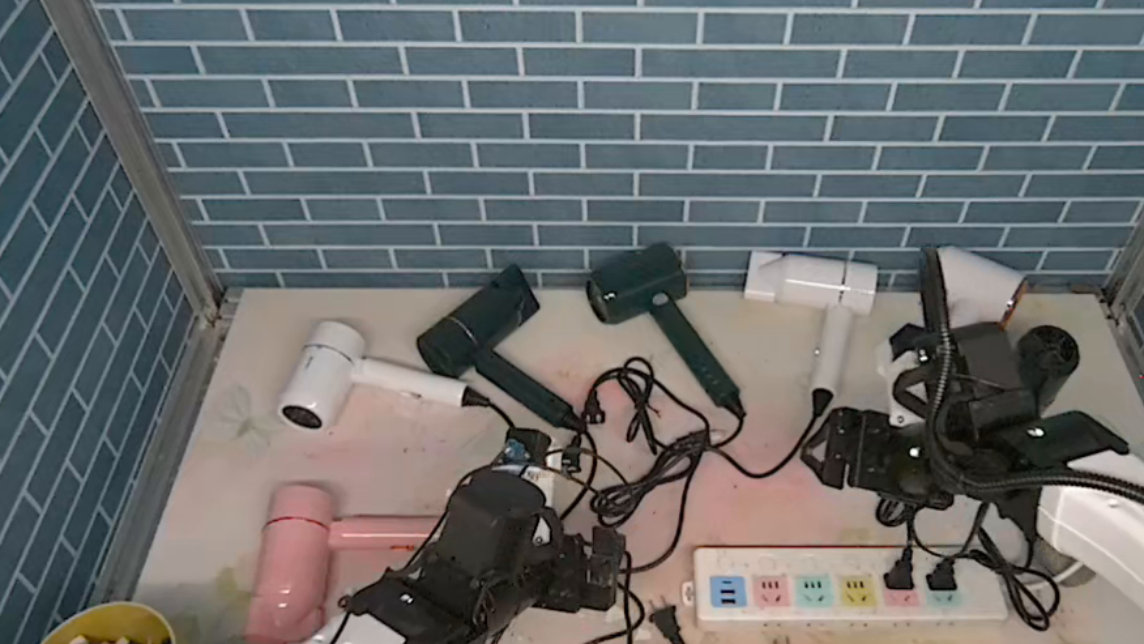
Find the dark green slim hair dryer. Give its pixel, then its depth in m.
(462, 344), 1.118 m
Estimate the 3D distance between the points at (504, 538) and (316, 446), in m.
0.494
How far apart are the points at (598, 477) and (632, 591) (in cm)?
14.4
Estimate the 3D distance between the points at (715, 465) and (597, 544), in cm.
29.4
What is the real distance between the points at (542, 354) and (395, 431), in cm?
19.8
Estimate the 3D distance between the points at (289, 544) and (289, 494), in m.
0.055
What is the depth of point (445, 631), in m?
0.626
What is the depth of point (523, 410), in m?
1.107
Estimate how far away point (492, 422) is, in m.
1.110
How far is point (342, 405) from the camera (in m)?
1.095
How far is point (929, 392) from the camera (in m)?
0.702
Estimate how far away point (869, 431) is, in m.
0.779
